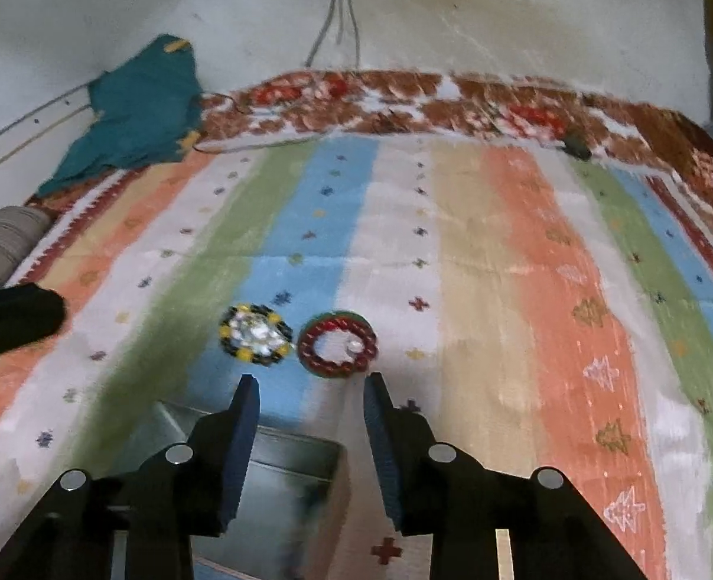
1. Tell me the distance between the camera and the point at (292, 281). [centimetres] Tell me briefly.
The camera is 39.3 centimetres from the point at (292, 281).
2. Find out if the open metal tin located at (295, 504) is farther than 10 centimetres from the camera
yes
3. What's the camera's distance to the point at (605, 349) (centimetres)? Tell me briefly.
It's about 29.7 centimetres away.
